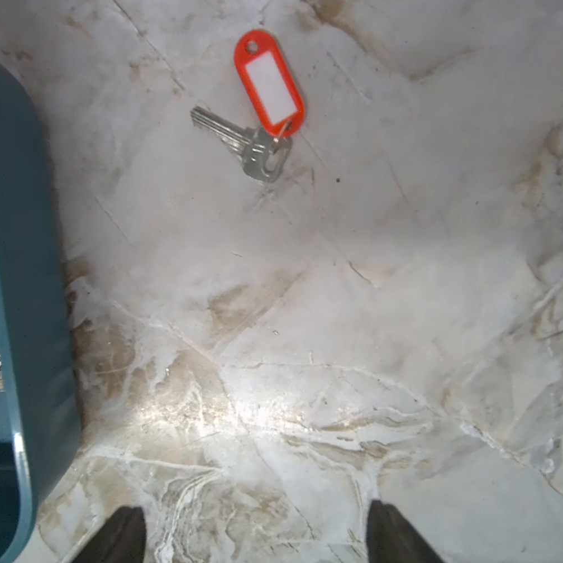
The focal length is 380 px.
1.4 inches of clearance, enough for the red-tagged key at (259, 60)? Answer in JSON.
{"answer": true}
